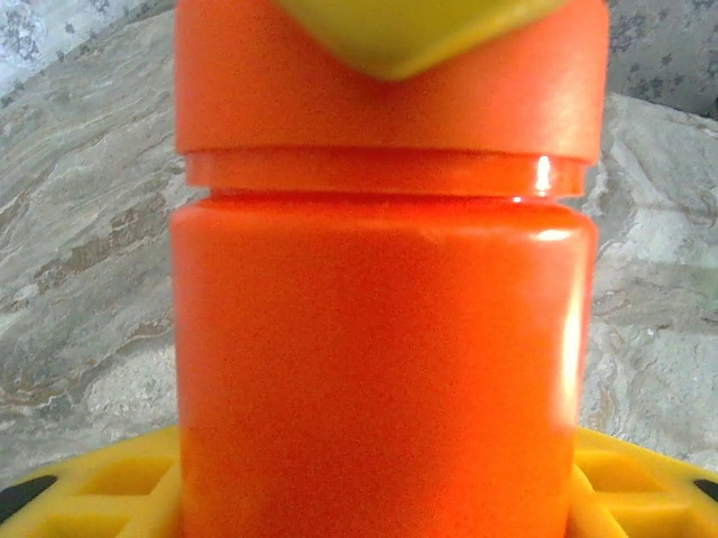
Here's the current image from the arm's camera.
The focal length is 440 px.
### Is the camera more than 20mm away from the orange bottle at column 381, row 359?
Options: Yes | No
Yes

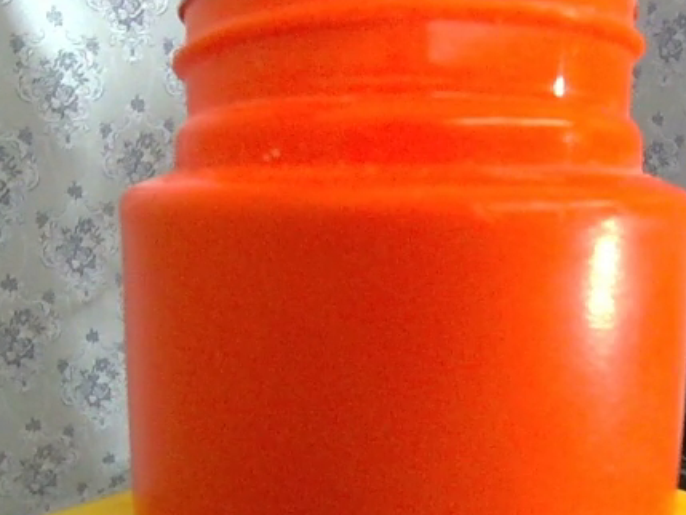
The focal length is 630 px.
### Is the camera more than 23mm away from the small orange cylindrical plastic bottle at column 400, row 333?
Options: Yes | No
Yes

